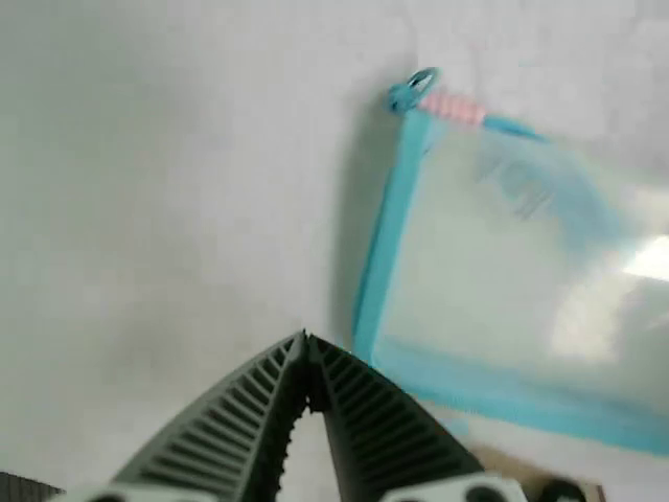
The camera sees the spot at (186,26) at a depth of 8.5 in.
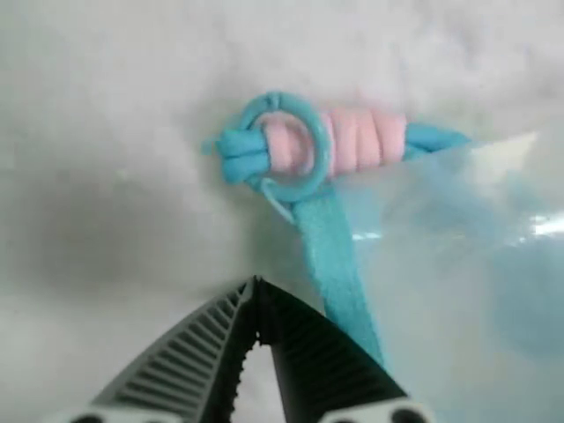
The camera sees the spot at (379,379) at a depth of 3.5 in.
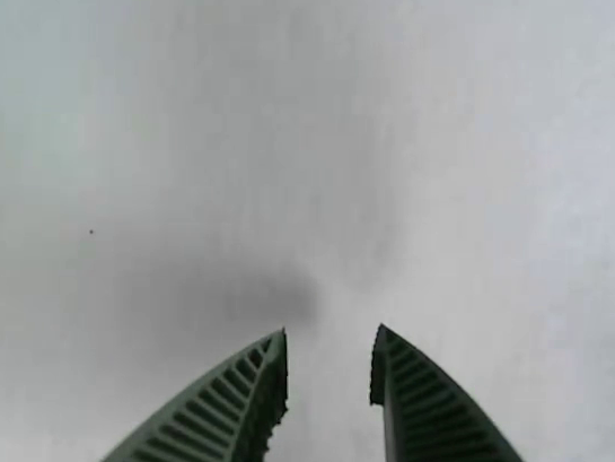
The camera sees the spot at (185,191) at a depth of 5.7 in.
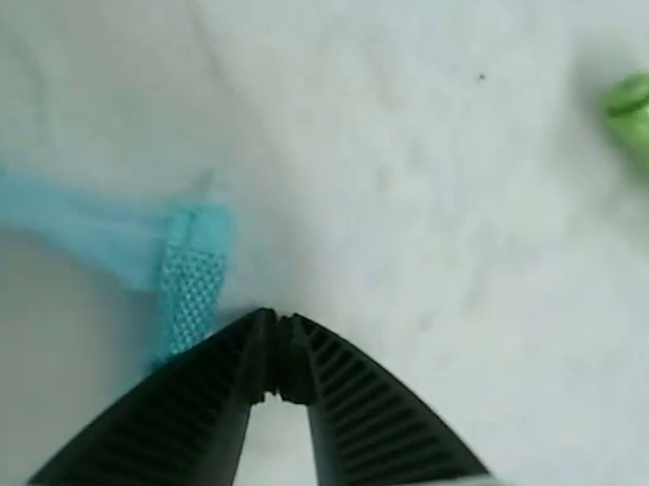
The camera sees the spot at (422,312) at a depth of 6.2 in.
